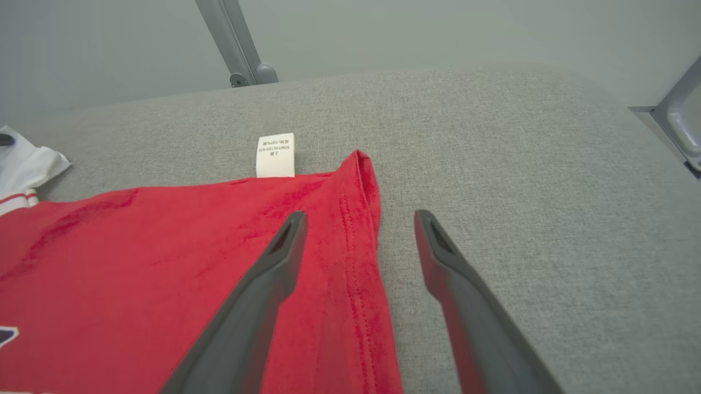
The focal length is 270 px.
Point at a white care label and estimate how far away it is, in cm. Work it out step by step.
Location: (275, 155)
Edges: (275, 135), (275, 177)
Span in pixels = 177 − 135 = 42 px
Physical span ≈ 3.1 cm
Depth = focal length × physical span / span in pixels = 270 × 3.1 / 42 = 19.9 cm
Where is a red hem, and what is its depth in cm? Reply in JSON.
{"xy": [356, 262], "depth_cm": 13.9}
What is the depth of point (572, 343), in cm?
12.7
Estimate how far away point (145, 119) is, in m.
0.275
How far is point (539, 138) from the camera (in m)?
0.209
